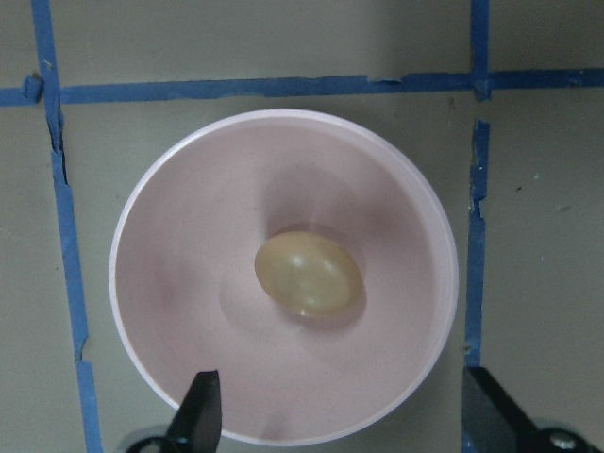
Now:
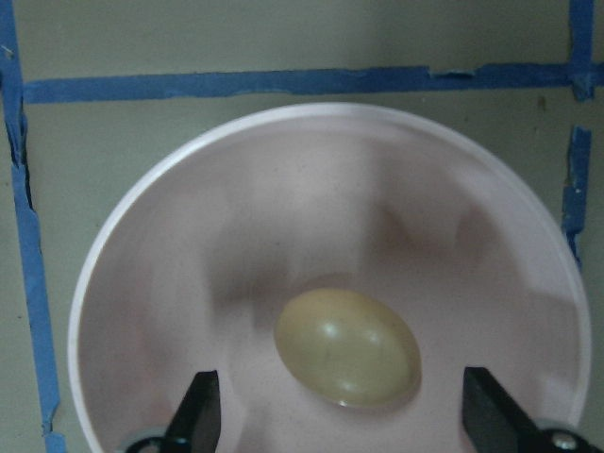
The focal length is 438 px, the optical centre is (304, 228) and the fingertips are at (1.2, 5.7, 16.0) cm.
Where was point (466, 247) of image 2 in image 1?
[390, 209]
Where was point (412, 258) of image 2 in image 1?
[355, 214]
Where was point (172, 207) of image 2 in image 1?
[177, 181]
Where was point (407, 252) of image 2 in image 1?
[351, 211]
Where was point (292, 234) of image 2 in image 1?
[265, 201]
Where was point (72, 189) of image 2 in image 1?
[98, 169]
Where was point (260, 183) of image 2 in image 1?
[241, 163]
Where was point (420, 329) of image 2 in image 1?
[362, 262]
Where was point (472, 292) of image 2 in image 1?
[396, 239]
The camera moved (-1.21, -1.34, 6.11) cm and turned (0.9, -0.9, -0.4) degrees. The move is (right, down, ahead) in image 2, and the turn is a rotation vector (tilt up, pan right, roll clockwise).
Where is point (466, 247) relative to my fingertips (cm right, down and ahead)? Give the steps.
In image 1: (390, 209)
Lens distortion: small
Without the rotation = (390, 209) rotated by (-0.9, 0.9, 0.4) degrees = (397, 216)
Shift in x = 397 − 466 = -69 px
Pixels from centre = 397 − 304 = 93 px
Depth = (focal length × move right − pixels from centre × move ahead) / shift = (438 × (-1.21) − 93 × 6.11) / (-69) = (-529.98 − 568.23) / (-69) = -1098.21 / (-69) = 15.9 cm
Right of the camera = (x − centre x) × depth / focal length = (466 − 304) × 15.9 / 438 = 5.9 cm
Down from the camera = (y − centre y) × depth / focal length = (247 − 228) × 15.9 / 438 = 0.7 cm
Offset = (right, down, depth) − fingertips = (5.9, 0.7, 15.9) − (1.2, 5.7, 16.0) = (4.7, -5.0, -0.1) cm
If I closed now, would that point be between the fingertips? no
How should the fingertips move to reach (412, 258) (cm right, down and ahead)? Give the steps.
In image 1: (355, 214)
Lens distortion: small
Without the rotation = (355, 214) rotated by (-0.9, 0.9, 0.4) degrees = (362, 221)
Shift in x = 362 − 412 = -50 px
Pixels from centre = 362 − 304 = 58 px
Depth = (focal length × move right − pixels from centre × move ahead) / shift = (438 × (-1.21) − 58 × 6.11) / (-50) = (-529.98 − 354.38) / (-50) = -884.36 / (-50) = 17.7 cm
Right of the camera = (x − centre x) × depth / focal length = (412 − 304) × 17.7 / 438 = 4.4 cm
Down from the camera = (y − centre y) × depth / focal length = (258 − 228) × 17.7 / 438 = 1.2 cm
Offset = (right, down, depth) − fingertips = (4.4, 1.2, 17.7) − (1.2, 5.7, 16.0) = (3.2, -4.5, 1.7) cm
If I closed now, would that point be between the fingertips? no
